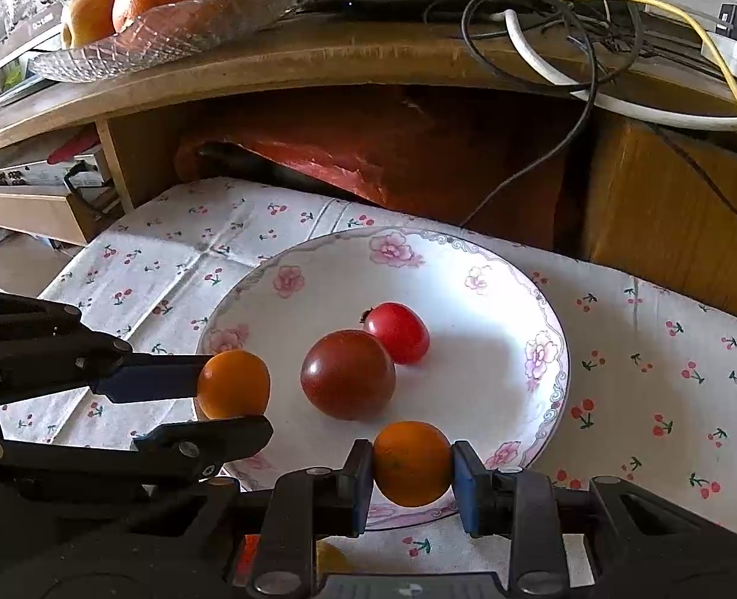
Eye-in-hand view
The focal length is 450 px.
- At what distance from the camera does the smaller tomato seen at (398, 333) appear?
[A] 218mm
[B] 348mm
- [A] 218mm
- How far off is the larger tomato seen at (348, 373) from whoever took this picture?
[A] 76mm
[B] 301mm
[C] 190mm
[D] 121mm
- [C] 190mm
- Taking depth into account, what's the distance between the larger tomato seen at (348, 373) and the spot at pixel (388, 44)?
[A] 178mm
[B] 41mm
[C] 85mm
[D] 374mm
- [A] 178mm
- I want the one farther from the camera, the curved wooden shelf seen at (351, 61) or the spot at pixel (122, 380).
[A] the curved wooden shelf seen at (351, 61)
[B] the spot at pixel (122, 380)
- [A] the curved wooden shelf seen at (351, 61)
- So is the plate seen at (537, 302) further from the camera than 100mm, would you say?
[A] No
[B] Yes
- [B] Yes
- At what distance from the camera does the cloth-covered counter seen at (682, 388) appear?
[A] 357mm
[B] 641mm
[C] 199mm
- [C] 199mm
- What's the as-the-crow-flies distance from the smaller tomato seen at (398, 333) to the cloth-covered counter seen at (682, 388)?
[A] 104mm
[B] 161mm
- [B] 161mm
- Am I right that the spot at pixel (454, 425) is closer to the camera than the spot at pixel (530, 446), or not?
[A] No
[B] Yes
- [A] No
